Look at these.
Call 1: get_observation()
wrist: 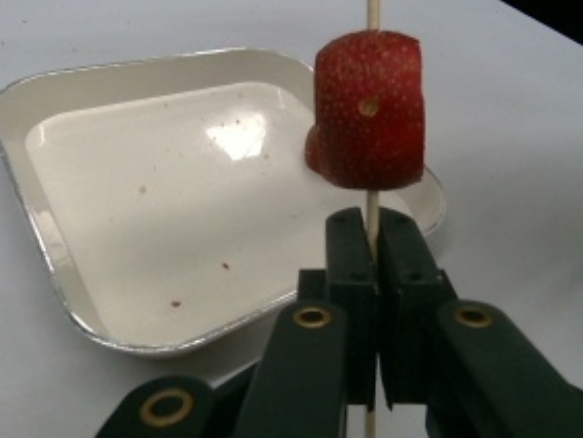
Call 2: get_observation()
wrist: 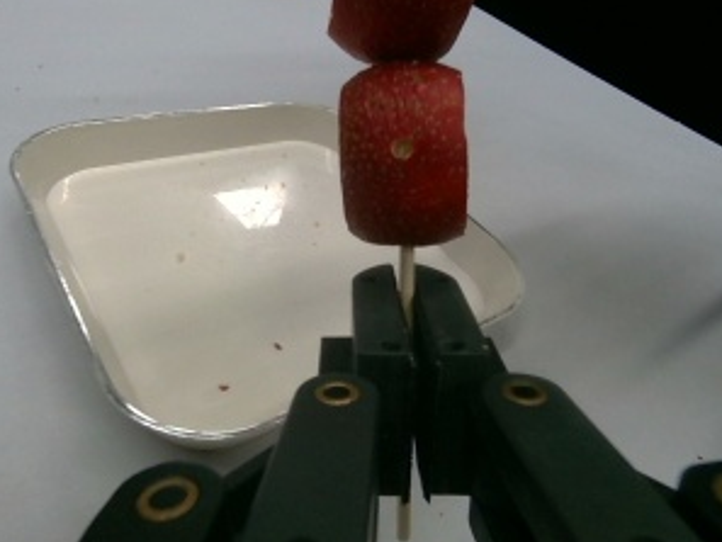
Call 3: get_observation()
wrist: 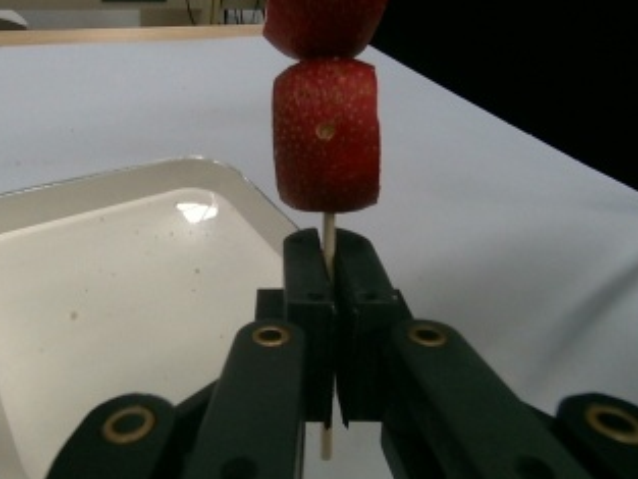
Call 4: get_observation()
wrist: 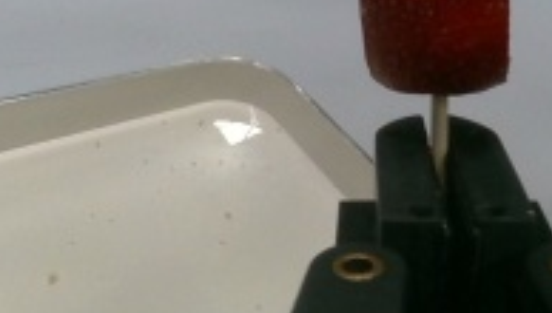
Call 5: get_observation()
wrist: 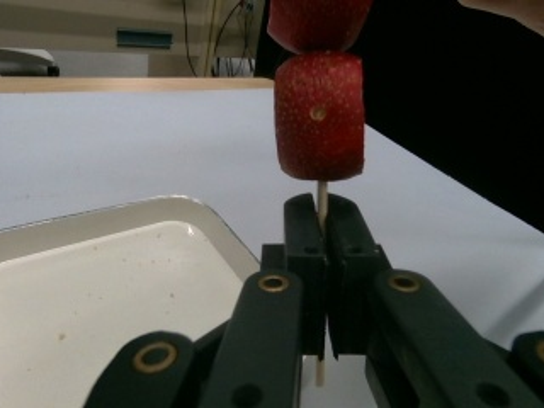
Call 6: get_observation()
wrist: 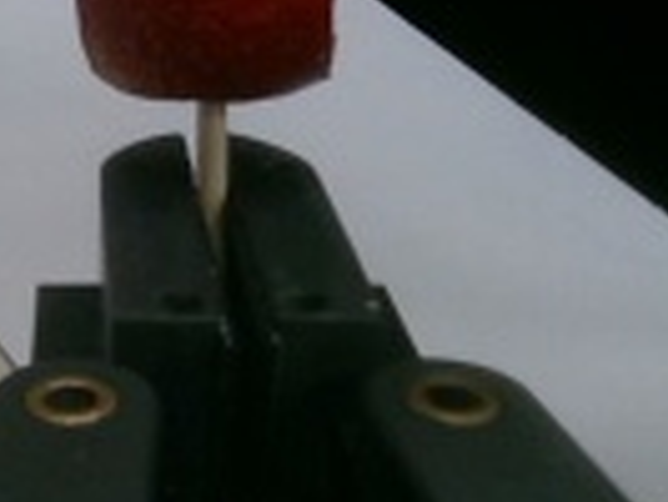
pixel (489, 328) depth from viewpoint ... 14.0 inches
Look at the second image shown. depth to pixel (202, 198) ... 8.4 inches
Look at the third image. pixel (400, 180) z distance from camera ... 12.9 inches
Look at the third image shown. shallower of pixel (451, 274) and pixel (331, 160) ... Pixel (331, 160)
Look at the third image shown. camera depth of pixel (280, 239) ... 9.1 inches
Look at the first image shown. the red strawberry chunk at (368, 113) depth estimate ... 3.0 inches
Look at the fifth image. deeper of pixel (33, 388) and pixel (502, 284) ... Pixel (502, 284)
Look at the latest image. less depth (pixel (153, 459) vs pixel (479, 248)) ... Pixel (153, 459)
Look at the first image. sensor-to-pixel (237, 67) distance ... 9.8 inches
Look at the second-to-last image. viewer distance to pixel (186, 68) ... 61.9 inches
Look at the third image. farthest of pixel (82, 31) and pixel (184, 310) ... Pixel (82, 31)
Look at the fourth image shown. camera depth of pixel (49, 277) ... 7.8 inches
